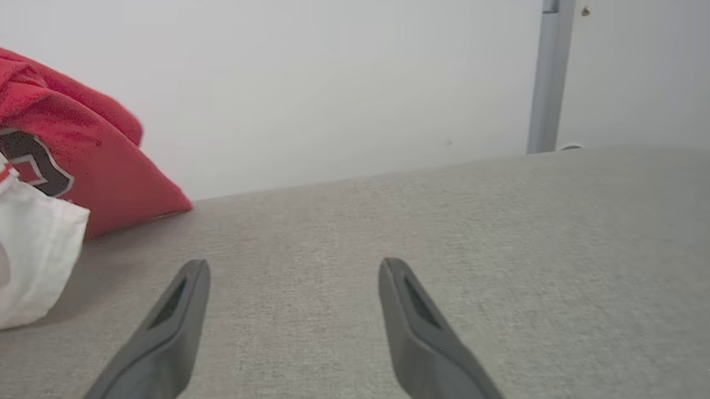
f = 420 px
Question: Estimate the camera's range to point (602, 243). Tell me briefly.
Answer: Roughly 29.3 cm.

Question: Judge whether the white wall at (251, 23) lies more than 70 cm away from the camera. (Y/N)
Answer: N

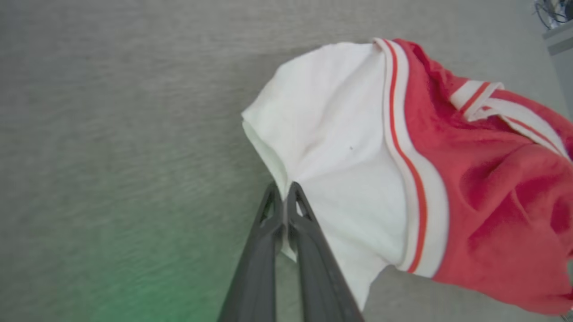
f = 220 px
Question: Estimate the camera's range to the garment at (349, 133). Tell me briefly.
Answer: Roughly 13.1 cm.

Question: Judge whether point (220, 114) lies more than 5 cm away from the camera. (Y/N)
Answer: Y

